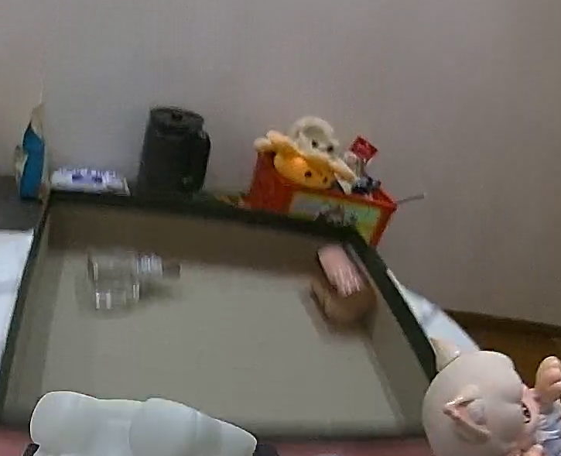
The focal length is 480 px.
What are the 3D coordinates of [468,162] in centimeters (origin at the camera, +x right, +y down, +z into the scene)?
(65.4, -24.7, 155.1)

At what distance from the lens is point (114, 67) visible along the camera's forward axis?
1074 mm

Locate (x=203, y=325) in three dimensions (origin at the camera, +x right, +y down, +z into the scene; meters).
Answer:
(-0.057, 0.073, 0.349)

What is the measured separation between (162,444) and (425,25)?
1420 millimetres

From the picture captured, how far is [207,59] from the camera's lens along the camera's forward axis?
1140mm

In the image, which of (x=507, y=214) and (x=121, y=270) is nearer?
(x=121, y=270)

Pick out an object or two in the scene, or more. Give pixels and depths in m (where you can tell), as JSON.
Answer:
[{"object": "glass bottle", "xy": [120, 282]}, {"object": "black kettle", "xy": [174, 154], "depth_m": 1.071}, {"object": "copper cup", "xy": [340, 282], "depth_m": 0.395}]

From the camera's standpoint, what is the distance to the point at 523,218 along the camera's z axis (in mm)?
1773

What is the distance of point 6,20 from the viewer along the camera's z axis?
3.021 ft

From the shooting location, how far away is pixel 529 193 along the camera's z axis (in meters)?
1.713

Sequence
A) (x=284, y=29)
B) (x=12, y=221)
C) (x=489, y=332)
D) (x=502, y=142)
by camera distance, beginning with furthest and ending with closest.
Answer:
(x=489, y=332) → (x=502, y=142) → (x=284, y=29) → (x=12, y=221)

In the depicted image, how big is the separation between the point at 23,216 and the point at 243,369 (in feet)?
2.731

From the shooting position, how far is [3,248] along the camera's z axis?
1.179 ft

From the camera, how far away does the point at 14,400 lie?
0.664 feet

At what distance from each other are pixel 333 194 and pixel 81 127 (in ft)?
2.089

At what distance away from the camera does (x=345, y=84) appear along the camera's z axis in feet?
4.224

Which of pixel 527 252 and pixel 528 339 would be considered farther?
pixel 528 339

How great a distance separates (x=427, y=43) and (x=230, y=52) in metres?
0.583
